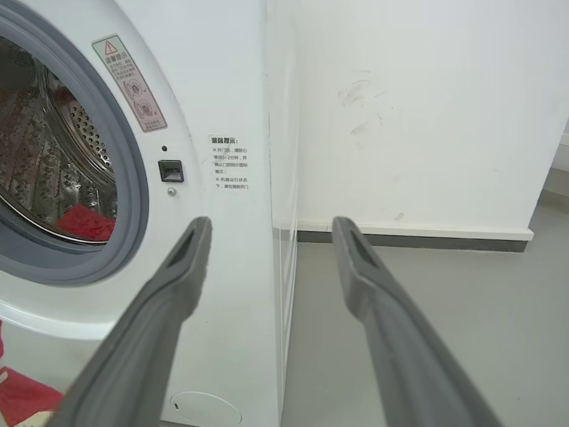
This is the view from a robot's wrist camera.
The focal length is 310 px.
Q: Does the spot at pixel (x=511, y=398) lie beyond 90 cm of the camera?
A: No
Q: Which object has the greater depth, the spot at pixel (x=521, y=45) or the spot at pixel (x=42, y=222)? Reply in plain English.
A: The spot at pixel (x=521, y=45) is the farther one.
Q: How far off is the spot at pixel (x=275, y=75) from whoever took this picture, in centimetres? Reply in plain English.
A: That's 26.2 cm.
Q: Estimate how far from the lens the spot at pixel (x=126, y=255) is. [centimetres] Reply in plain English.
A: Close to 35.3 cm.
Q: Now find how far the spot at pixel (x=232, y=414) is from the spot at pixel (x=511, y=398). [centimetres] Reply in plain English.
A: I get 51.2 cm.
